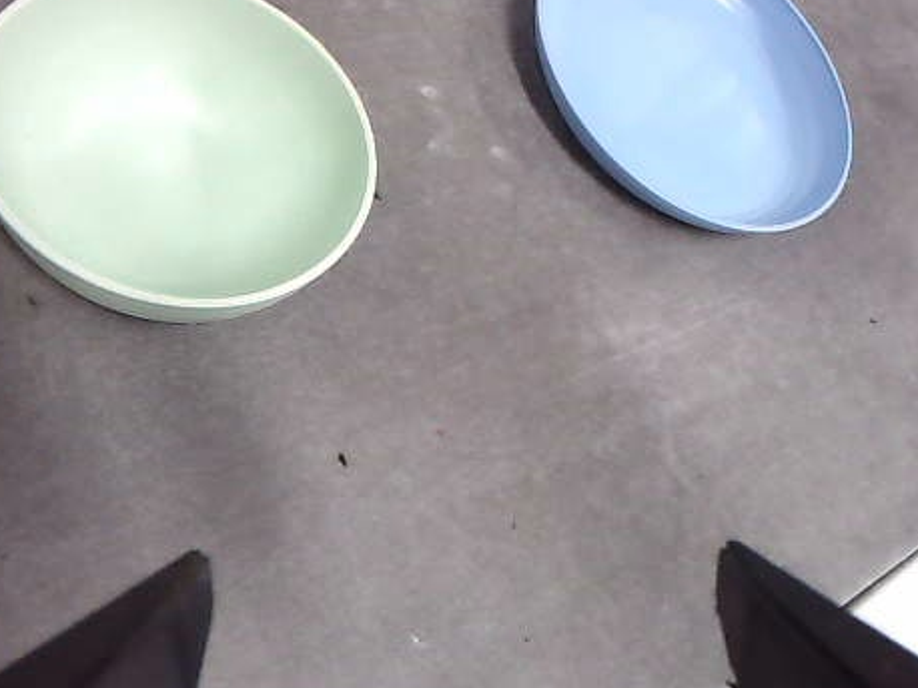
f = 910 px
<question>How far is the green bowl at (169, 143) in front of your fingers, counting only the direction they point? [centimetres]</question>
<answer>About 26.1 centimetres.</answer>
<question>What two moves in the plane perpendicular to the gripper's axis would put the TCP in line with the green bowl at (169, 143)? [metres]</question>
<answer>Move the gripper 0.119 metres to the left and 0.023 metres up.</answer>
